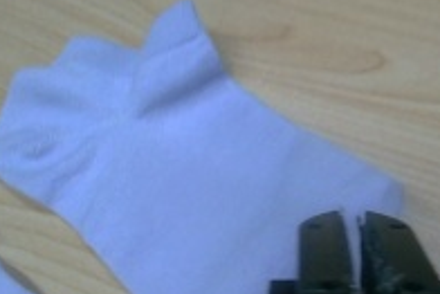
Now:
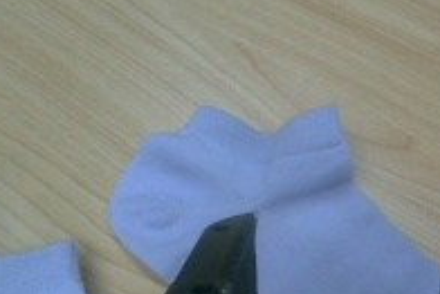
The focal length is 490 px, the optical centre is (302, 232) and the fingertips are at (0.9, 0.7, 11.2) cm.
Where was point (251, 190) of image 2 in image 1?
[121, 102]
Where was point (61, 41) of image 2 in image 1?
out of view
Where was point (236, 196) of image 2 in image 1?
[108, 112]
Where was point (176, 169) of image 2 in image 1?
[48, 100]
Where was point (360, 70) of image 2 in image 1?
out of view
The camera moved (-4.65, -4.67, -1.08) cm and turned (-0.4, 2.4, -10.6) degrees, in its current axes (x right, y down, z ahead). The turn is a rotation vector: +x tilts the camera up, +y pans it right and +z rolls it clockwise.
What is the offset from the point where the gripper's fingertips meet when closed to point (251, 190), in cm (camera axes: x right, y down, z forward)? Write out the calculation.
Same point in image 1: (121, 102)
Lens distortion: small
With the camera's turn undone = (121, 102) rotated by (0.4, -2.4, 10.6) degrees = (125, 63)
Parallax in y = 63 - 190 = -127 px
Pixels from centre = 63 - 232 = -169 px
Depth = (focal length * move down - pixels from centre * move ahead) / parallax = (490 * (-4.67) - (-169) * (-1.08)) / (-127) = (-2288.3 - 182.52) / (-127) = -2470.82 / (-127) = 19.5 cm
Right of the camera = (x - centre x) * depth / focal length = (251 - 302) * 19.5 / 490 = -2.0 cm
Down from the camera = (y - centre y) * depth / focal length = (190 - 232) * 19.5 / 490 = -1.7 cm
Offset = (right, down, depth) - fingertips = (-2.0, -1.7, 19.5) - (0.9, 0.7, 11.2) = (-2.9, -2.4, 8.3) cm
Between the fingers? no
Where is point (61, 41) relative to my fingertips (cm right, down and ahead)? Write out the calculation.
Same point in image 1: out of view, so can't triangulate
Depth ~ 23.7 cm
Right of the camera ~ -11.7 cm
Down from the camera ~ -9.4 cm
Offset = (right, down, depth) - fingertips = (-11.7, -9.4, 23.7) - (0.9, 0.7, 11.2) = (-12.6, -10.1, 12.5) cm
Between the fingers? no
